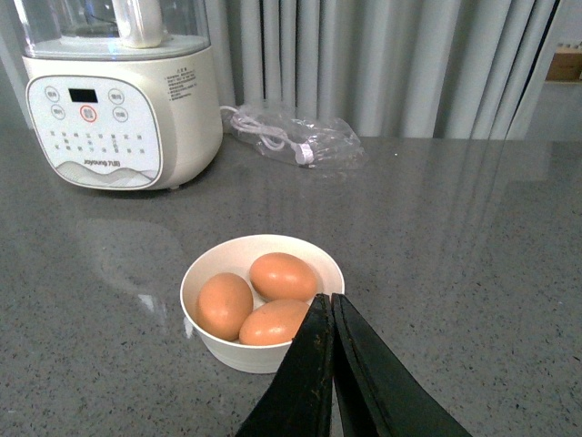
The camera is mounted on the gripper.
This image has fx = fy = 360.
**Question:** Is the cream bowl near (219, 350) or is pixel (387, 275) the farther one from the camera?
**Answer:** Pixel (387, 275).

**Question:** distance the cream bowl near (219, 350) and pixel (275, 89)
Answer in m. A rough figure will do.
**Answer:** Just about 0.51 metres.

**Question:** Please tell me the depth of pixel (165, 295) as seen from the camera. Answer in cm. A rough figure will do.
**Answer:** Around 32 centimetres.

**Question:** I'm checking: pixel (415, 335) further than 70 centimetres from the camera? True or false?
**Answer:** False

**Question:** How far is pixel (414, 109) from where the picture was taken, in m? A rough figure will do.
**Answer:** It's about 0.66 metres away.

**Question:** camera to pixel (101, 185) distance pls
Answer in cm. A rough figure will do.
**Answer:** I'd estimate 44 centimetres.

